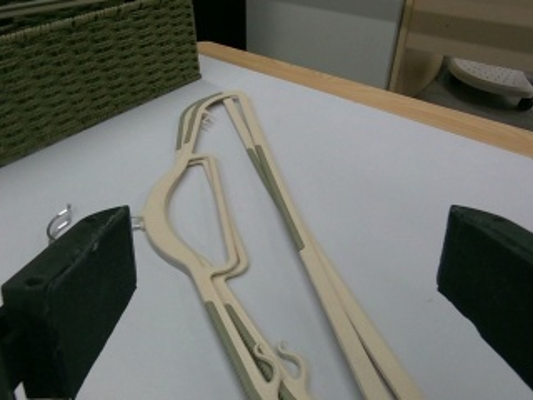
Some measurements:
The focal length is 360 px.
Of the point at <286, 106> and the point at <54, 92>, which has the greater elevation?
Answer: point at <54, 92>
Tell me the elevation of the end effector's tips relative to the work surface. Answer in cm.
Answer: 13.9
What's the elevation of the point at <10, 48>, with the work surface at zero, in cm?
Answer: 10.9
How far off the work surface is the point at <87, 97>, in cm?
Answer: 3.5
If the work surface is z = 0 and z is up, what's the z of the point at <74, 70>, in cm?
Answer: 7.0
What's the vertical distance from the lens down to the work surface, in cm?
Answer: 21.9
